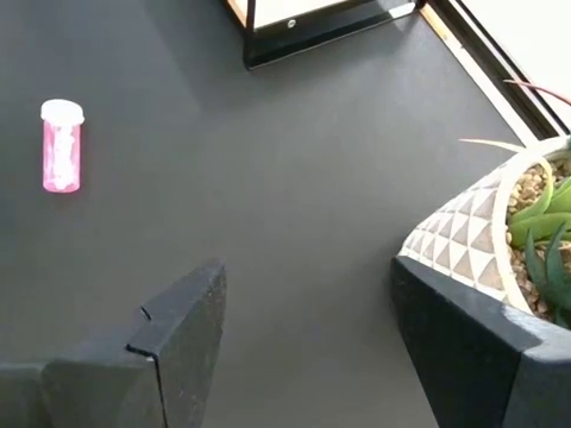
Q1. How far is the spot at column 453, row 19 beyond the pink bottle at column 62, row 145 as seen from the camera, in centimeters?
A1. 11.1

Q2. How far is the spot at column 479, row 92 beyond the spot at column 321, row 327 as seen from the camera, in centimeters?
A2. 9.3

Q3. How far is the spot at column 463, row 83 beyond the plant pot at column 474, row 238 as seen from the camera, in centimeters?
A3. 17.6

